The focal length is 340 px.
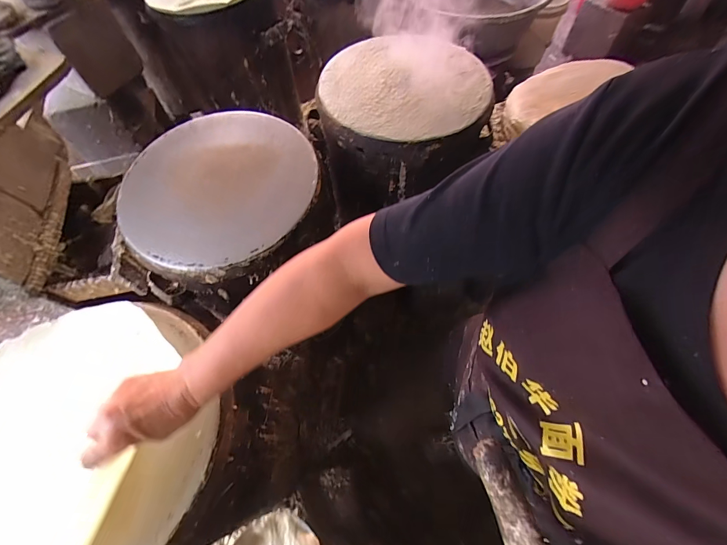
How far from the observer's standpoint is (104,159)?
3.563 feet

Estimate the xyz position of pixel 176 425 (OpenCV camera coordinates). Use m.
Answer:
(-0.187, 0.153, 0.335)

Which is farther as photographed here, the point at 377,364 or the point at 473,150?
the point at 377,364

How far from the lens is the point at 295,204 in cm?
64.3

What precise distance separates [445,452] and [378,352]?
40.8 centimetres

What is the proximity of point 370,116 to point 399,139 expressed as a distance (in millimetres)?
88

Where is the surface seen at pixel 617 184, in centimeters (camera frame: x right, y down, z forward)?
(14.0, -4.9, 18.5)

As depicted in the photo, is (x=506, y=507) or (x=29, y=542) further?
(x=29, y=542)

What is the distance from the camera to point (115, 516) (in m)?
0.435

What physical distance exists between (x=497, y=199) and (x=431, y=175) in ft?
1.757

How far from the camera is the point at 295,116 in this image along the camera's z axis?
134.8cm

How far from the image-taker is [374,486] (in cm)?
110.4

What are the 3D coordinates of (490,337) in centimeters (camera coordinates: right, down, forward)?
(12.7, 6.5, 33.6)

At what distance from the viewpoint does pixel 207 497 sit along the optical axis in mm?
443

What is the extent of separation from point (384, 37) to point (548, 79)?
47.6cm

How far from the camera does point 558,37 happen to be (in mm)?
2055

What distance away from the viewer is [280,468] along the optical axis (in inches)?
27.94

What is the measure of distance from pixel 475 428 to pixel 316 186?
476 mm

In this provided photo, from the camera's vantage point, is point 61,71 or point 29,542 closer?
point 29,542

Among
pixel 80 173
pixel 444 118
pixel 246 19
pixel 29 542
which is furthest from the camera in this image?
pixel 80 173

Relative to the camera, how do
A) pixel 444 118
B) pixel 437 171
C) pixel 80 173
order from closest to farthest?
pixel 444 118 → pixel 437 171 → pixel 80 173

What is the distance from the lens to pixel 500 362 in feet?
1.049

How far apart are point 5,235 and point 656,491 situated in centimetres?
102.2
